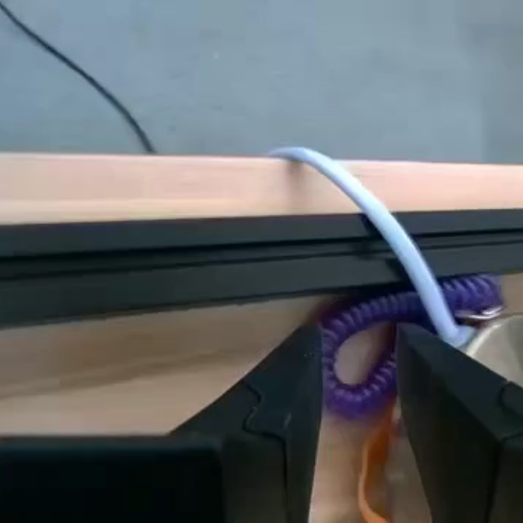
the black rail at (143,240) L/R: Left.
